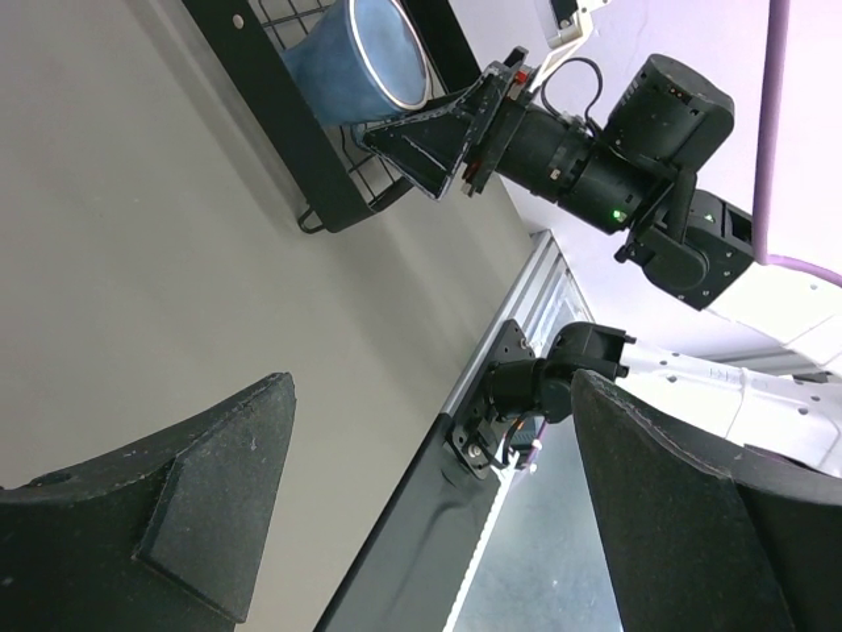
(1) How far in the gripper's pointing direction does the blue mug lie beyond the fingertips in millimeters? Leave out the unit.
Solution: 273
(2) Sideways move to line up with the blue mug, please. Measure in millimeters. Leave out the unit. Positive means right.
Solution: -50
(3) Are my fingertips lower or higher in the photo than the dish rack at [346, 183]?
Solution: lower
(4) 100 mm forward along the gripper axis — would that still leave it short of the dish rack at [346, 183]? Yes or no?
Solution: yes
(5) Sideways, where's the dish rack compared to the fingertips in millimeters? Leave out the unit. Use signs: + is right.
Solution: -63
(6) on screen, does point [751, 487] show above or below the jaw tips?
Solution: below
